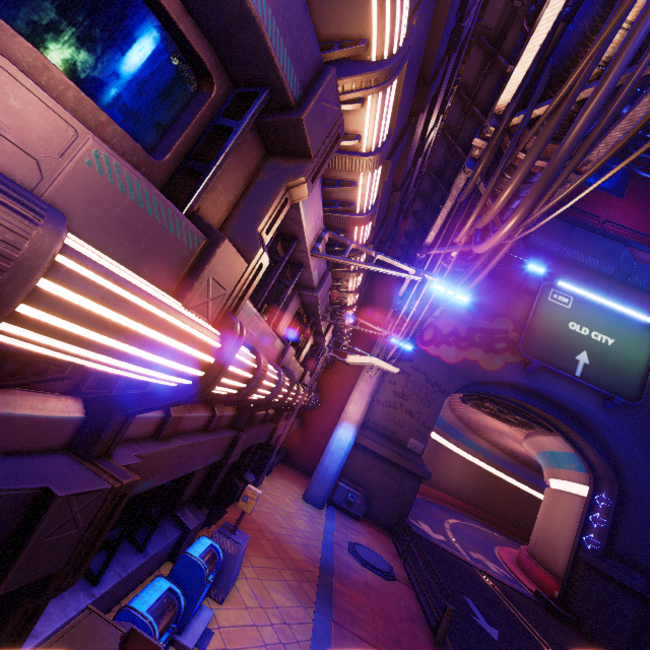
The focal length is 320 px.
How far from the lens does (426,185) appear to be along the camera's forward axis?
47.8 feet

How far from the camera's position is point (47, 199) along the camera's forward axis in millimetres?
2008

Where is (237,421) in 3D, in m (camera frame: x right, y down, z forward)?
(-2.16, 2.39, 8.00)

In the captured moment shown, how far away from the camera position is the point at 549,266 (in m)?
24.9

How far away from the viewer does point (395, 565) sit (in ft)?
45.5

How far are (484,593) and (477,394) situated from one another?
1244cm

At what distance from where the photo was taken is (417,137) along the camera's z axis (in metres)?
13.3

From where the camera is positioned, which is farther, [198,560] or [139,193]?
[198,560]

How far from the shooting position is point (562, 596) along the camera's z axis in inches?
854

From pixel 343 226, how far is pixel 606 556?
88.5 ft

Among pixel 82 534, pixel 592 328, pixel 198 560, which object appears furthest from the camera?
pixel 592 328

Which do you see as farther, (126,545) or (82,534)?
(126,545)

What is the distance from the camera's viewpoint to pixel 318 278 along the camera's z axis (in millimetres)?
8336

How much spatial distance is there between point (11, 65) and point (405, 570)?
57.9 ft

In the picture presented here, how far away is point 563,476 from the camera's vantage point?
28047 mm

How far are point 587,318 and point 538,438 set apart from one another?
45.2 ft

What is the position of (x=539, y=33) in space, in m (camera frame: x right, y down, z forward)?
(3.18, -4.33, 4.82)

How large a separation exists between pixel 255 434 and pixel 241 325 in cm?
705

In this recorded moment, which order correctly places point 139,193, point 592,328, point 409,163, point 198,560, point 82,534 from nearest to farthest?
point 139,193, point 82,534, point 198,560, point 409,163, point 592,328

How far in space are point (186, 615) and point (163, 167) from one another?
22.5 feet

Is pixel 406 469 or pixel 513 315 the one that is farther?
pixel 513 315

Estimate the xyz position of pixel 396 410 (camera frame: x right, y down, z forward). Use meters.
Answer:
(4.55, 5.45, 20.66)

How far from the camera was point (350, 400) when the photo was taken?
18.3 meters
